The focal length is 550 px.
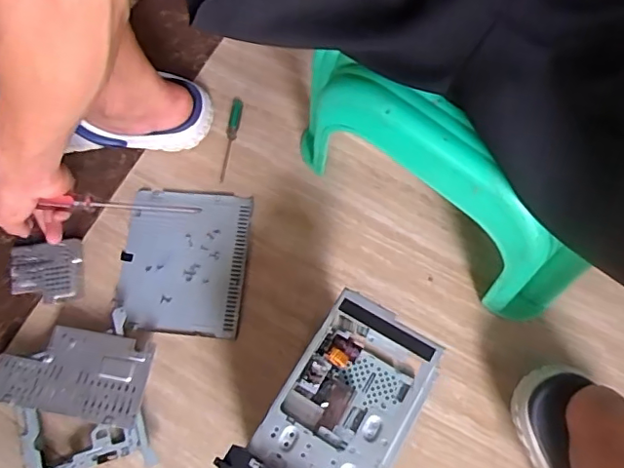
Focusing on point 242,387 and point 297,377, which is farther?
point 242,387

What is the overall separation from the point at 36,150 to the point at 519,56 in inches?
15.48

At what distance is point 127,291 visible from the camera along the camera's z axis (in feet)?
2.11

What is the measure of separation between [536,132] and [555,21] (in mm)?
82

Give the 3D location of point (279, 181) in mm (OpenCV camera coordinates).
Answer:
(-41, -65, 682)

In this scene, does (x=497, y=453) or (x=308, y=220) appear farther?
(x=308, y=220)

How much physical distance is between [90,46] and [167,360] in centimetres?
36.6

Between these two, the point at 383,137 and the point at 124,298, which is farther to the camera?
the point at 124,298

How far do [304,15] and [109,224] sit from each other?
0.38 meters

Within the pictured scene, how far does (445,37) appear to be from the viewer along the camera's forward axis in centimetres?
38.4

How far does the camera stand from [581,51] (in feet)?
1.06

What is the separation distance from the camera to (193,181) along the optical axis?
2.268 ft

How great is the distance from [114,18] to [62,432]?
448mm

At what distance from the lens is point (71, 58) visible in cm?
36.9

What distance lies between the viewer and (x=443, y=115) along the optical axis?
1.442 ft

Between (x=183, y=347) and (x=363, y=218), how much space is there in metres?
0.26

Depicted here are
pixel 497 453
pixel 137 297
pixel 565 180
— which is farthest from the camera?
pixel 137 297

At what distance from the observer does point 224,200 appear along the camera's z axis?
2.215ft

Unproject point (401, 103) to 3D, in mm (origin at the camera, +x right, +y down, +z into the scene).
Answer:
(74, -108, 457)

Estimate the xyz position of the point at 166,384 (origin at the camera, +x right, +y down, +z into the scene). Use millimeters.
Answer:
(-163, 168, 607)

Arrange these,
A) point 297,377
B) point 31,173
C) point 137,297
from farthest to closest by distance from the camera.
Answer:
point 137,297
point 31,173
point 297,377

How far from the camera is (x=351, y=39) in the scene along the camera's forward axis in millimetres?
427

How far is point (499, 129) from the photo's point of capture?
411 mm
